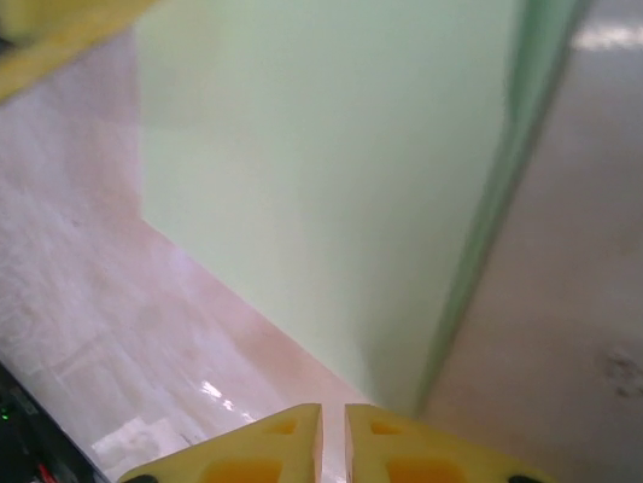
<question>what is distance of point (455, 173) to the camera
[A] 7.0 cm [B] 12.1 cm</question>
<answer>[A] 7.0 cm</answer>
<question>What is the distance between point (315, 313) and point (335, 207), measured point to point?
[A] 1.2 cm [B] 5.5 cm [C] 2.6 cm [D] 0.6 cm</question>
<answer>[C] 2.6 cm</answer>
<question>How far from the camera would you say point (233, 261) is?
[A] 6.3 cm [B] 11.6 cm</question>
<answer>[B] 11.6 cm</answer>
<question>What depth would a depth sensor at the camera report for point (335, 207)?
[A] 17.7 cm [B] 12.5 cm [C] 8.8 cm</question>
<answer>[C] 8.8 cm</answer>
<question>Need the farther of point (315, 313) and point (16, 441) from the camera.
[A] point (315, 313) [B] point (16, 441)</question>
<answer>[B] point (16, 441)</answer>
<question>How far is point (333, 350) from me, looking through this camera?
[A] 5.1 cm [B] 10.2 cm [C] 2.5 cm [D] 1.3 cm</question>
<answer>[B] 10.2 cm</answer>
<question>What distance separates point (290, 97) from the camera?
[A] 6.1 cm [B] 4.4 cm [C] 8.7 cm</question>
<answer>[C] 8.7 cm</answer>
